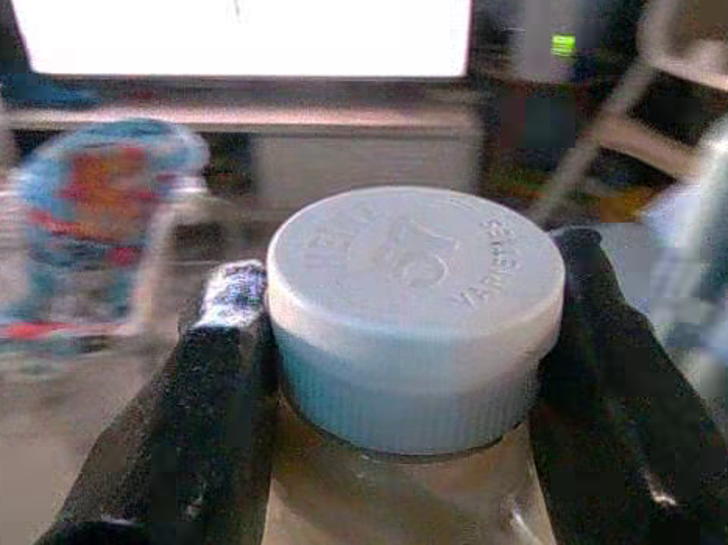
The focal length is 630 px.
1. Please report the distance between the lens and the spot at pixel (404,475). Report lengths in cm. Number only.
8.0
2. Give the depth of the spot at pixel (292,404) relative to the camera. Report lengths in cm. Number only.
8.1
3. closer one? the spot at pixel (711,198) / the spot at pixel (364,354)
spot at pixel (364,354)
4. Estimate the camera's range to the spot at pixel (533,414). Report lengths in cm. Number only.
8.6
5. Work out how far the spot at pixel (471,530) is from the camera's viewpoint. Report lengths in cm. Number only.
8.2
